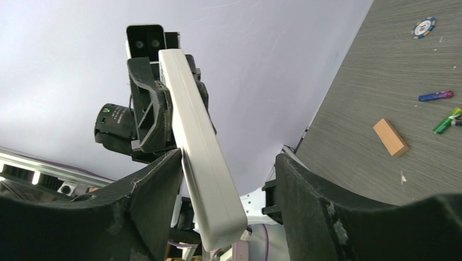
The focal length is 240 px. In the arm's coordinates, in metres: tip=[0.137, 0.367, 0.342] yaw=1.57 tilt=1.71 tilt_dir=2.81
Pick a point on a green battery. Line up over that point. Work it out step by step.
Green battery: pixel (442, 127)
Spot straight below the gripper: (227, 157)
Gap right in the picture ≈ 0.060 m
Gap up in the picture ≈ 0.176 m
Picture right, in the arm's axes = (cos(yaw), sin(yaw)) = (cos(1.57), sin(1.57)) = (0.001, 1.000)
Picture up, in the arm's axes = (-sin(yaw), cos(yaw)) = (-1.000, 0.001)
Move = gap right × picture right + gap up × picture up = 0.060 × (0.001, 1.000) + 0.176 × (-1.000, 0.001) = (-0.176, 0.060) m
Goal = tip + move = (0.137, 0.367) + (-0.176, 0.060) = (-0.039, 0.427) m
Distance to move = √((-0.176)² + 0.060²) = 0.186 m
Already lined up (within 0.02 m)? 0.186 ≥ 0.02, so no
